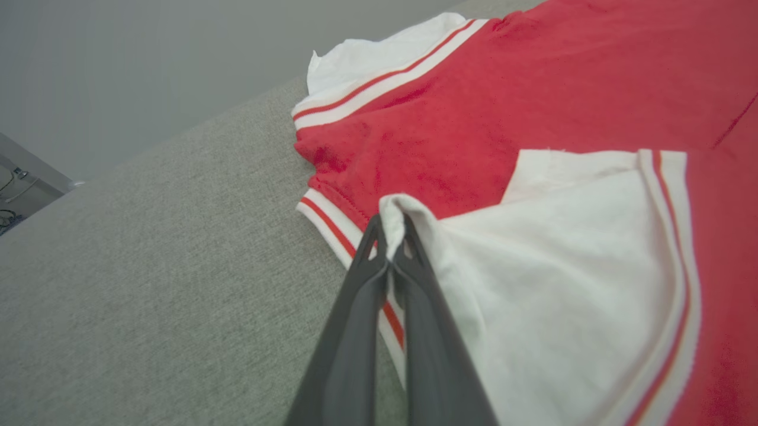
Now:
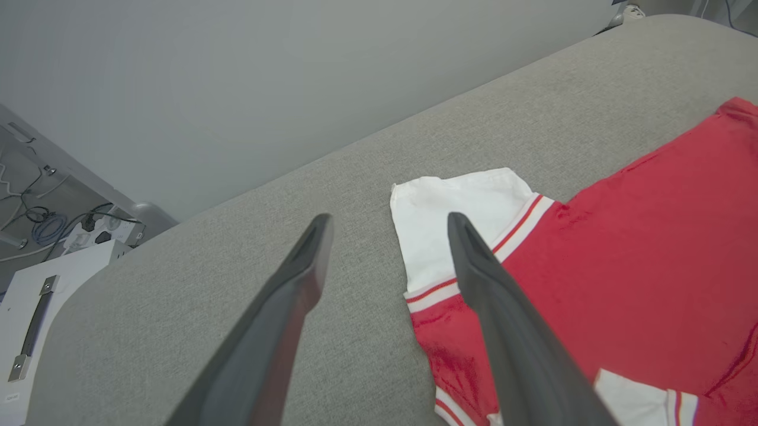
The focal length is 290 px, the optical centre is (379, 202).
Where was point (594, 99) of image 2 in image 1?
out of view
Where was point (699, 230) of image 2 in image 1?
out of view
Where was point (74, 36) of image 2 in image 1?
out of view
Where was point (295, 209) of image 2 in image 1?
[218, 136]
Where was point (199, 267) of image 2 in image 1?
[77, 223]
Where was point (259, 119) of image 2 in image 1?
[208, 67]
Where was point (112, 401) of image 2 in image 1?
out of view
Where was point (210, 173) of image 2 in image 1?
[158, 141]
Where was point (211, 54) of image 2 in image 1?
out of view
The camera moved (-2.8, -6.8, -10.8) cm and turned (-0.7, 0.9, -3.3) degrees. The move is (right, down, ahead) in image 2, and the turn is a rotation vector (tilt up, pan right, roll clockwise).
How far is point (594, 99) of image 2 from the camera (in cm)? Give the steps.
Match in image 1: out of view, so can't triangulate
Depth by eye ~ 36.0 cm
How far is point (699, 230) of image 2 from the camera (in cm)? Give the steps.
Match in image 1: out of view, so can't triangulate
Depth by eye ~ 23.8 cm
